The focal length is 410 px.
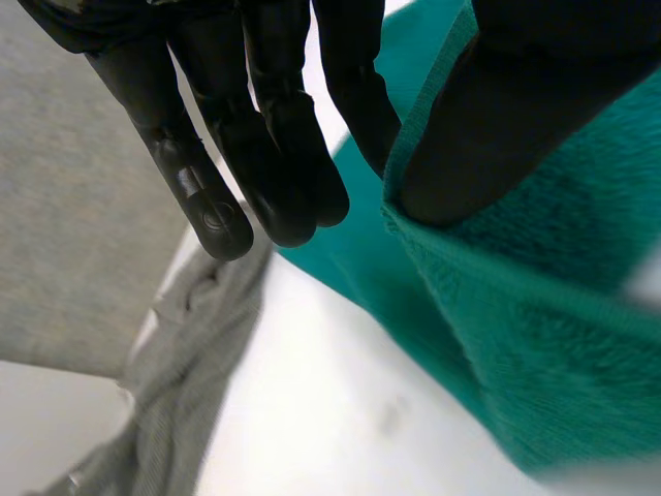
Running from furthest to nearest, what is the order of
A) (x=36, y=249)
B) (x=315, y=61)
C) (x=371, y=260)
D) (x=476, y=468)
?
(x=36, y=249) → (x=315, y=61) → (x=371, y=260) → (x=476, y=468)

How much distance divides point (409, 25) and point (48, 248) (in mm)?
596

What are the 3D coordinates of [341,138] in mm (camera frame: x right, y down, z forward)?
(10, -109, 394)

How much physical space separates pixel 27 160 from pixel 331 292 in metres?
0.530

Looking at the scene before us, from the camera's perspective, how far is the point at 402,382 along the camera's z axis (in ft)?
0.788

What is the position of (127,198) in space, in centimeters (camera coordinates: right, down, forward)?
(-33.2, -8.6, 65.6)

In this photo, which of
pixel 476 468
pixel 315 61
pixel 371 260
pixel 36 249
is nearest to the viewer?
pixel 476 468

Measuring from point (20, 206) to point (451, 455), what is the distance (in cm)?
66.1

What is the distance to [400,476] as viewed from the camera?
21.8 centimetres

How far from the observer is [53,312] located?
2.086 feet

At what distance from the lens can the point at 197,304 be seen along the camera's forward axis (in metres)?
0.437

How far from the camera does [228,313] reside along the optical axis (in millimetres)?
386

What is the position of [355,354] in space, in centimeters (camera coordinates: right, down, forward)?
(1.7, 7.1, 27.8)

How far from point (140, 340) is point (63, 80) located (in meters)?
0.421

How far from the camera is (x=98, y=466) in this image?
1.276ft

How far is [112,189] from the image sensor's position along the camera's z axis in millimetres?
641

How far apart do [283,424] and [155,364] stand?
222 millimetres

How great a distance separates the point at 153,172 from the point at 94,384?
0.359 m

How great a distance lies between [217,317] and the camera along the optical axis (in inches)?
15.28

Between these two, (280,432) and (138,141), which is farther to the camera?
(138,141)

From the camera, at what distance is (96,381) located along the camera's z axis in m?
0.659

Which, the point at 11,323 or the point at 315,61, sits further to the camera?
the point at 11,323
